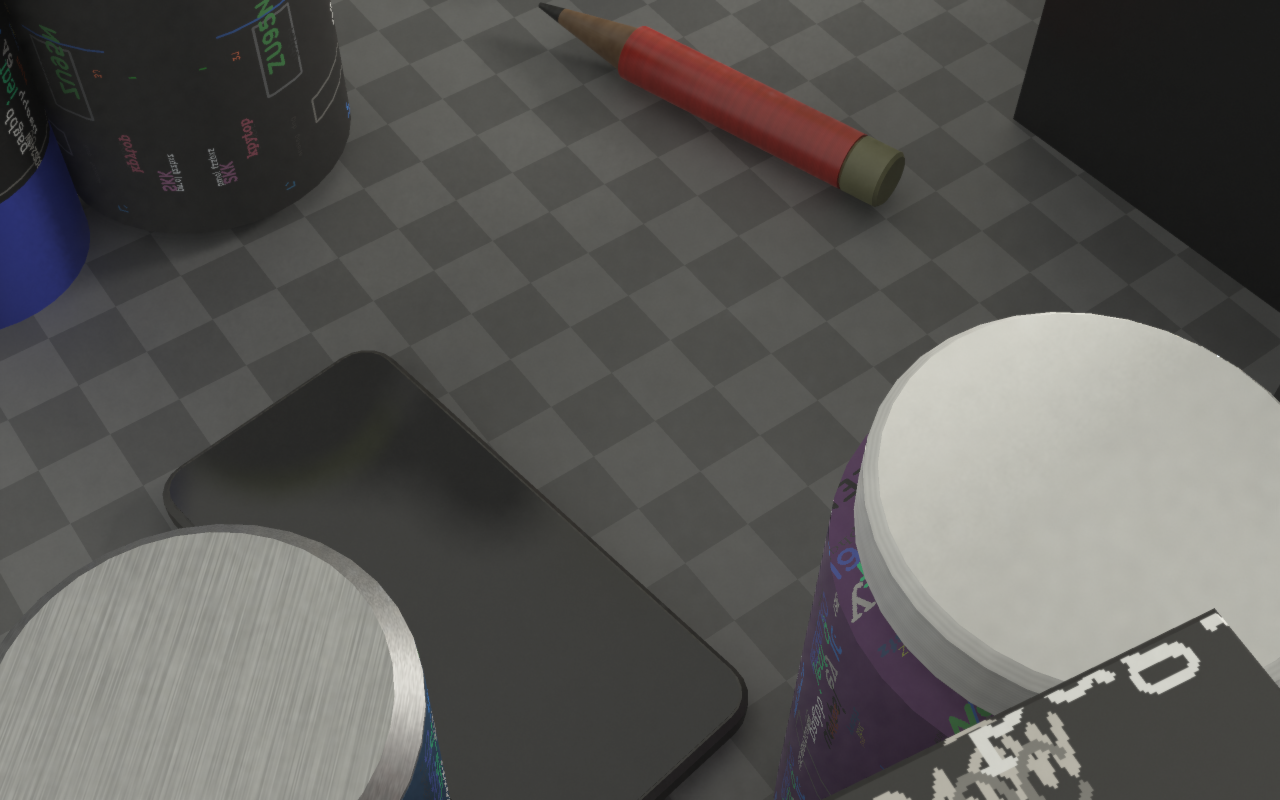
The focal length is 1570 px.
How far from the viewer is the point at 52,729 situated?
0.721 feet

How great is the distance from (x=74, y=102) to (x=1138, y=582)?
0.974 feet

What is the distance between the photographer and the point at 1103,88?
0.439 m

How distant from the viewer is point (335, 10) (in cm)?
50.0

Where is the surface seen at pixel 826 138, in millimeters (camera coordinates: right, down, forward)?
(53, -74, 445)

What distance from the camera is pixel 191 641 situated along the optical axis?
0.228 m

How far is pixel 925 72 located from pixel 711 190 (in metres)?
0.086

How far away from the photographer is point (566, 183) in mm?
456

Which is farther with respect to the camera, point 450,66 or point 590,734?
point 450,66

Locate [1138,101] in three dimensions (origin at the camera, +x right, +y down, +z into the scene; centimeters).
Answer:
(13.7, -8.2, 43.1)

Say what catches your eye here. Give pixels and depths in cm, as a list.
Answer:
- marker (742, 106): 45.5 cm
- phone (478, 590): 36.4 cm

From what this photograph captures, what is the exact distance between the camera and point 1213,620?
0.167m

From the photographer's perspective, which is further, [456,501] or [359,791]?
[456,501]

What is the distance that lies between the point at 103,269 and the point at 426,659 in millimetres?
159

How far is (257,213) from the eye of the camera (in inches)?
17.12

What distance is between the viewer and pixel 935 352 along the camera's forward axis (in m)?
0.249

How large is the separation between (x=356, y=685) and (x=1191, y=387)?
136mm

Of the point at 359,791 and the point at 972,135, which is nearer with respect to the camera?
the point at 359,791
